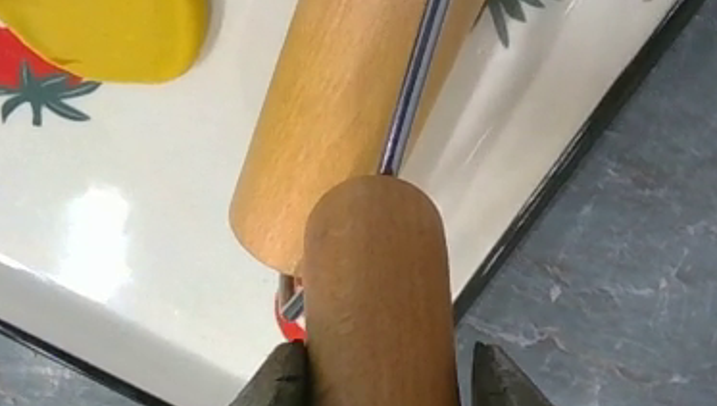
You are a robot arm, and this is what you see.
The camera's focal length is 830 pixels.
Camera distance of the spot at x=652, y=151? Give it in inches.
9in
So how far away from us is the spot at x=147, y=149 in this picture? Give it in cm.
27cm
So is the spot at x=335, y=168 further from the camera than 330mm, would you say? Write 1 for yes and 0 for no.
0
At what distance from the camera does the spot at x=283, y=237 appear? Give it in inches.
9in
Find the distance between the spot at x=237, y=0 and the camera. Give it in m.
0.23m
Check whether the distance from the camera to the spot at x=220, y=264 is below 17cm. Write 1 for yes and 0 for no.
0
